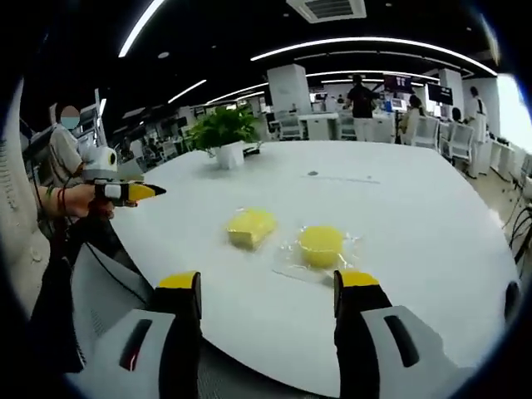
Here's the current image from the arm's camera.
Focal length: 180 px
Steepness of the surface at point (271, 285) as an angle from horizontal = 0°
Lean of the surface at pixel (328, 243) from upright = 85°
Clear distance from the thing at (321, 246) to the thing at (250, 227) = 9.0 cm
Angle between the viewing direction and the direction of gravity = 62°
